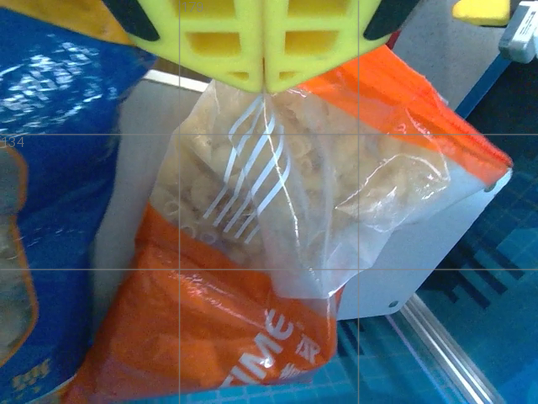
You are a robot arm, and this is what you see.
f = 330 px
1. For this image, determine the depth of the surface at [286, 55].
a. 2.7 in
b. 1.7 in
a
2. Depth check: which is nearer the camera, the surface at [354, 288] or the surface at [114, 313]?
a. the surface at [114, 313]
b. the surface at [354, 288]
a
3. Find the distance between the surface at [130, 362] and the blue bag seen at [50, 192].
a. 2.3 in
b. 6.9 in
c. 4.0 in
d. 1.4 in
c
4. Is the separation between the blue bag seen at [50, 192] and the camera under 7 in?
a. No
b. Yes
b
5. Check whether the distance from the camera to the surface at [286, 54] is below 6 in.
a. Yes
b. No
a
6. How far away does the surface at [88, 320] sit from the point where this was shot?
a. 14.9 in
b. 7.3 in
b
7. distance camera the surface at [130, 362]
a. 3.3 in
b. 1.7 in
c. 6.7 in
c
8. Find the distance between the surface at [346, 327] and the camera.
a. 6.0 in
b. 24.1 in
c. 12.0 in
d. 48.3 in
b
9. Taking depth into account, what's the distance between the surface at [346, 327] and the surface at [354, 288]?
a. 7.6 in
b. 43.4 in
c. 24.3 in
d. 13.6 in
d
